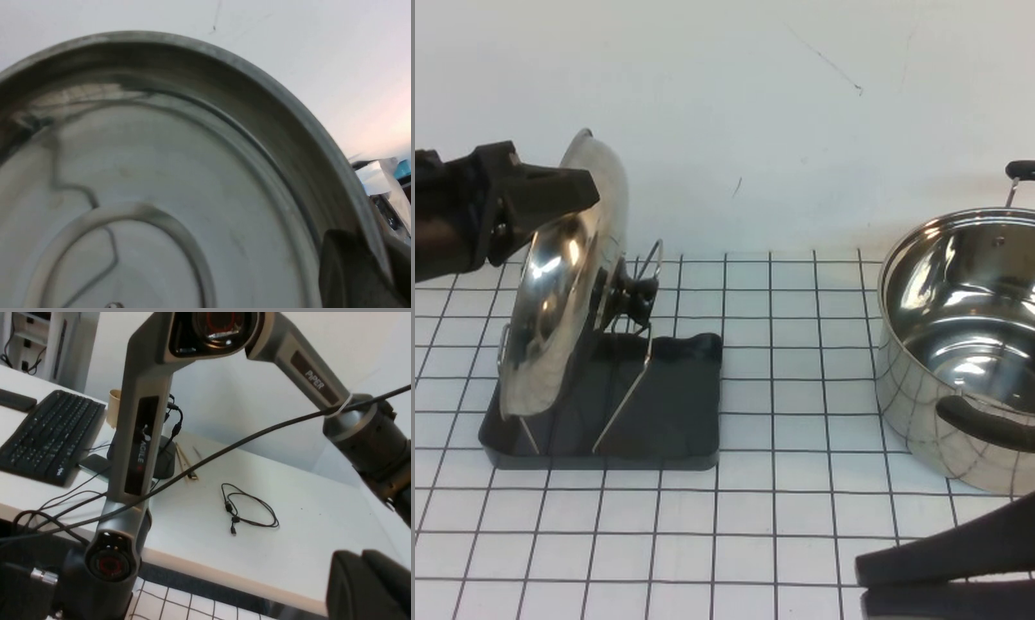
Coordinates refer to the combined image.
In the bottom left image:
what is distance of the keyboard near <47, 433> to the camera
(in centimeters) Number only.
87.2
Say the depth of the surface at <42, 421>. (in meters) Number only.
0.906
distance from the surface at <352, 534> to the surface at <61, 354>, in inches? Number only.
67.3
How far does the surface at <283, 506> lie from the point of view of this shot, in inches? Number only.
39.4
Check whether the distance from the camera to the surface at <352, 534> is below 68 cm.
No
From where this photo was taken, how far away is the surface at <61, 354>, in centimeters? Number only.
203.5
